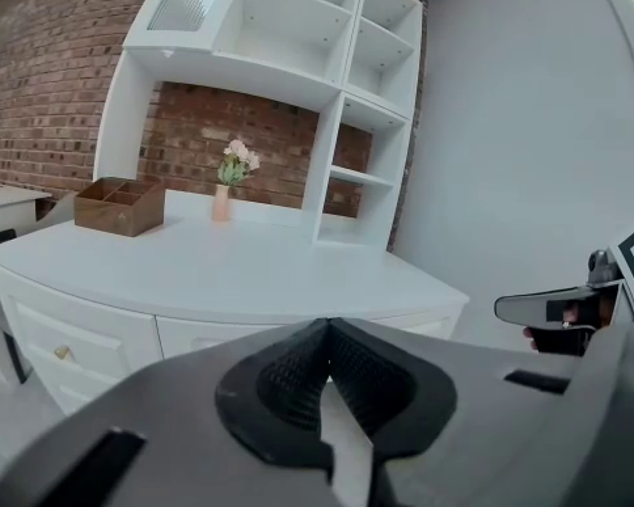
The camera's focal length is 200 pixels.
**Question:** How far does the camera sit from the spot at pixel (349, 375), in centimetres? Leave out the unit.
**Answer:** 9.5

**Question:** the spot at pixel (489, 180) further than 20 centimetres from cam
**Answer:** yes

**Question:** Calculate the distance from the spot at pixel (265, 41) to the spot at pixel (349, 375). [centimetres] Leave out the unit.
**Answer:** 102.4

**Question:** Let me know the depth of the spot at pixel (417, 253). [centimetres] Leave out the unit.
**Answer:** 96.3

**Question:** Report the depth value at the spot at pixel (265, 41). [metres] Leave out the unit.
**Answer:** 0.514

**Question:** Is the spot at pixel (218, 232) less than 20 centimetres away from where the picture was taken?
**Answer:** no

